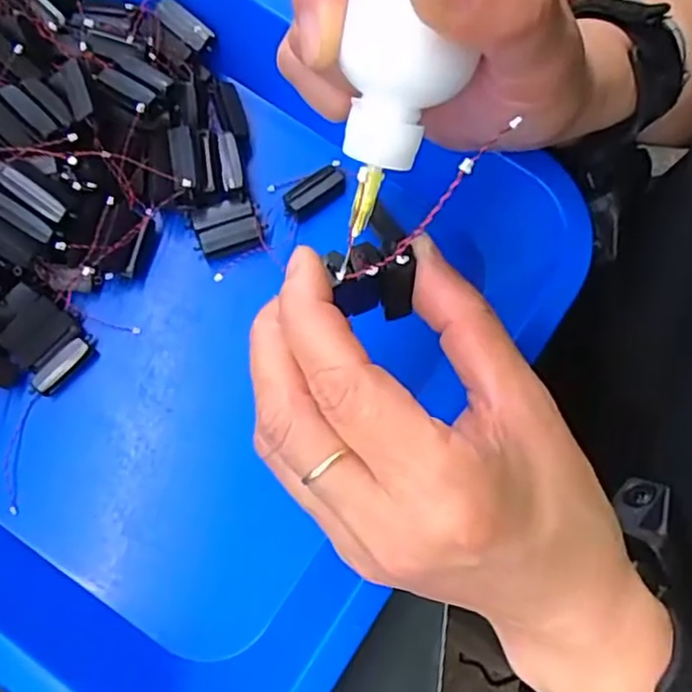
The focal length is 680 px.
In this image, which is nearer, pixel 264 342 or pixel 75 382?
pixel 264 342

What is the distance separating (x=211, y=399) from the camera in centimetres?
28.6

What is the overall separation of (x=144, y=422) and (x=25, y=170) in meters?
0.11

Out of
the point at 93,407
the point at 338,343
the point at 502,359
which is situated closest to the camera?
the point at 338,343

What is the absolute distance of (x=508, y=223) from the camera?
278 millimetres

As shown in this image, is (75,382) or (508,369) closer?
(508,369)

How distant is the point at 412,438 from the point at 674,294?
0.585 ft

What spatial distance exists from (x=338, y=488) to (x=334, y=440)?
0.042 feet

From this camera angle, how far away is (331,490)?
0.18 m

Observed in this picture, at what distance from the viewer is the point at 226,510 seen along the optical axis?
10.89 inches

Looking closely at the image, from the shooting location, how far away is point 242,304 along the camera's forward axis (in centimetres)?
29.1

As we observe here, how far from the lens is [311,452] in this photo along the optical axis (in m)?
0.18

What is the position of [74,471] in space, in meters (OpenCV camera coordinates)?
(-0.112, 0.052, 0.277)

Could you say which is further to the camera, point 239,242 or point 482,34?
point 239,242

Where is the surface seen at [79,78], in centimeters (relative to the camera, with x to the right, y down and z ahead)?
(-11.1, -11.1, 27.4)

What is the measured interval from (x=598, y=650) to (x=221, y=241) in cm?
20.6

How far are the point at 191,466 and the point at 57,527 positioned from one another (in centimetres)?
5.8

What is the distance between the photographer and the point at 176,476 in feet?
0.92

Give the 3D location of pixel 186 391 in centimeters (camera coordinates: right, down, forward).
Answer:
(-6.8, 2.0, 28.7)

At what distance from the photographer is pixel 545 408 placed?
207mm

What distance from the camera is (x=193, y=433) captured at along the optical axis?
0.931 ft

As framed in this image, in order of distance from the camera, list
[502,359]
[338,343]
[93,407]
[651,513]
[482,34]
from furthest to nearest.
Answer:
[93,407], [651,513], [502,359], [338,343], [482,34]
